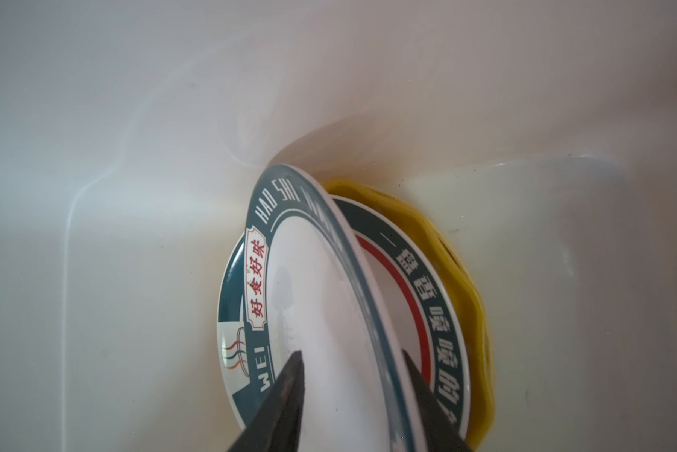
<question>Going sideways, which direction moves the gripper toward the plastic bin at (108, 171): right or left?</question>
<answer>left</answer>
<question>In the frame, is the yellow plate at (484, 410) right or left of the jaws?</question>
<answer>right</answer>
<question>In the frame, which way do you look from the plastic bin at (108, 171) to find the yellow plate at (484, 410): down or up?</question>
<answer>down</answer>
